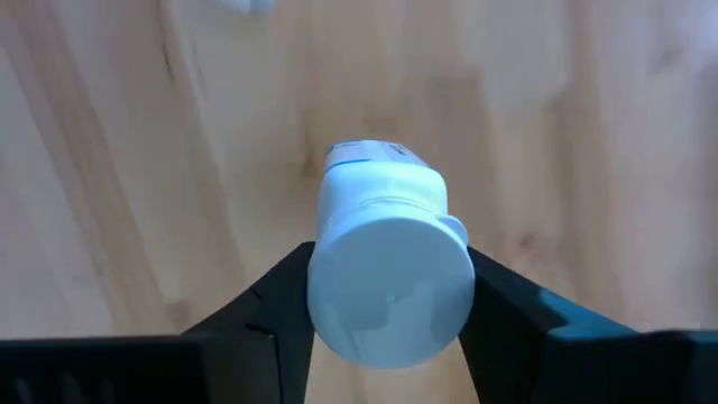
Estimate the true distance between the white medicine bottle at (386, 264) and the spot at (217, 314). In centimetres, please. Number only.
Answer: 3.4
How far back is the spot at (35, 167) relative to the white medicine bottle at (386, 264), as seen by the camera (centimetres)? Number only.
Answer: 9.4
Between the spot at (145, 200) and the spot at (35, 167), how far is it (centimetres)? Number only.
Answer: 5.1
